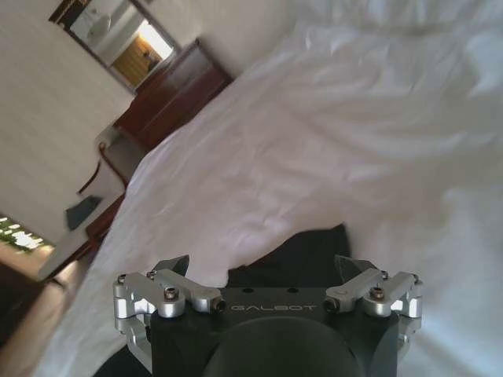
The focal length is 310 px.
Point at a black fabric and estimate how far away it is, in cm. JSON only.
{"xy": [79, 212], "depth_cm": 350.6}
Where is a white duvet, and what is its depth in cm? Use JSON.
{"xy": [365, 126], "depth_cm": 43.6}
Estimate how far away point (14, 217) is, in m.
3.824
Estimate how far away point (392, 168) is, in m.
0.346
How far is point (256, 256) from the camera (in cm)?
42.0
